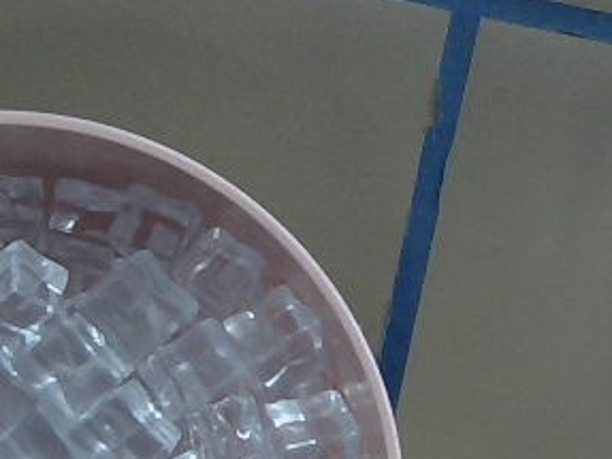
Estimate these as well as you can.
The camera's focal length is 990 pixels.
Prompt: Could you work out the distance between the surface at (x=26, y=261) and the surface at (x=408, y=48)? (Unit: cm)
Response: The distance is about 14.4 cm.

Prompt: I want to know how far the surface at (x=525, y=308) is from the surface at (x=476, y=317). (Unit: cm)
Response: Estimated: 1.7 cm.

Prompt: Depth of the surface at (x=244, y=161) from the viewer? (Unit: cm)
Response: Its depth is about 34.0 cm.

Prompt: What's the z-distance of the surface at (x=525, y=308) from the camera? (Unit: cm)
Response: 33.8 cm.

